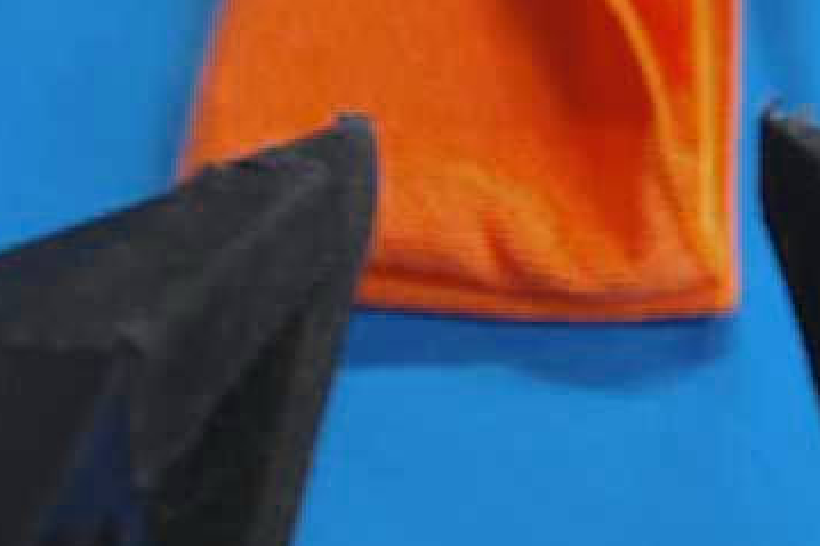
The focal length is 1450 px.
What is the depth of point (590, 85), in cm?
40.2
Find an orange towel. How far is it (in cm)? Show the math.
Position in the image: (478, 71)
Opposite edges: (204, 59), (740, 98)
Apparent size = sqrt((740 - 204)^2 + (98 - 59)^2) = 537 px
Actual size: about 15.0 cm
Depth = focal length * actual size / apparent size = 1450 * 15.0 / 537 = 40.5 cm
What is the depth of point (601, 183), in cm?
38.2
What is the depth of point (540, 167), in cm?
38.8
